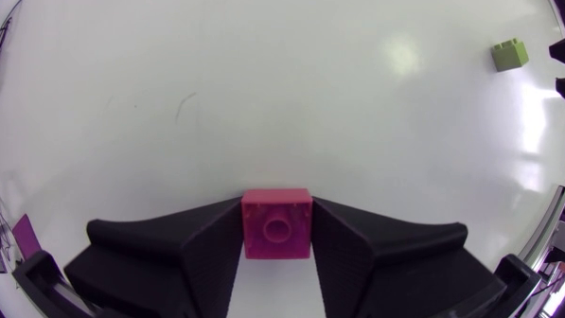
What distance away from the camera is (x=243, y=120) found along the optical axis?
4.35 inches

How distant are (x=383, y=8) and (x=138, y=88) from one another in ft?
0.539

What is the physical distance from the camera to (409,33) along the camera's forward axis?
0.102m

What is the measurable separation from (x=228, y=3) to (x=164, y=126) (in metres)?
0.084

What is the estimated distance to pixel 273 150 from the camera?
11.3 centimetres

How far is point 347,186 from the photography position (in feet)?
0.378

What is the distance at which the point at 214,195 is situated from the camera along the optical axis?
0.116 m

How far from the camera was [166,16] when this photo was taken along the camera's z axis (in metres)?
0.101

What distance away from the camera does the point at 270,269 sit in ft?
0.403

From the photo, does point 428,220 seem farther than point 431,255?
Yes

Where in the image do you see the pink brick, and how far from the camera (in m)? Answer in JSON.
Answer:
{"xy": [277, 224], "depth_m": 0.091}

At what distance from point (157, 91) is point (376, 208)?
0.148m

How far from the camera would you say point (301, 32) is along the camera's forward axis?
10.4cm

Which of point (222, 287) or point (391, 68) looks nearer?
point (222, 287)

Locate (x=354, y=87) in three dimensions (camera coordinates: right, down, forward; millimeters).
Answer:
(40, -38, 108)

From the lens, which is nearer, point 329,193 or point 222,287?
point 222,287

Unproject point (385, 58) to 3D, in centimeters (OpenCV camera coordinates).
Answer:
(6.1, -5.8, 10.5)

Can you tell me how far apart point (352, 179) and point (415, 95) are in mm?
65
